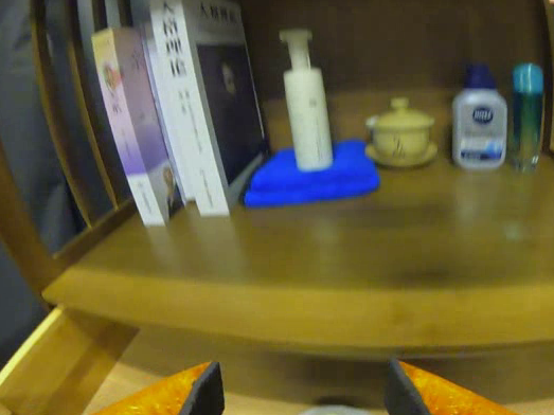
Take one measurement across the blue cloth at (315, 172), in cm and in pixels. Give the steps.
Actual size ≈ 12.7 cm
Opposite edges: (249, 182), (374, 165)
Apparent size = √((374 - 249)² + (182 - 165)²) = 126 px
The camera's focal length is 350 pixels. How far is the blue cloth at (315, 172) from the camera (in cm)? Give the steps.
Depth = focal length · actual size / apparent size = 350 · 12.7 / 126 = 35.3 cm
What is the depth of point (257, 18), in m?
0.381
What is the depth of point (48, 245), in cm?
25.8
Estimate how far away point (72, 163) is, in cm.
28.3
